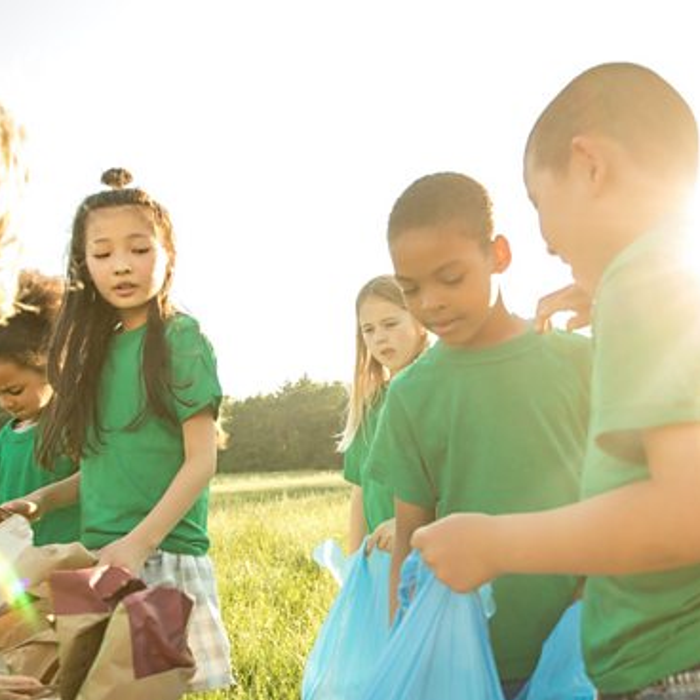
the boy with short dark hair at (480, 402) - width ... 0.28 meters
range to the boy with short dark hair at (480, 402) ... 1.45 meters
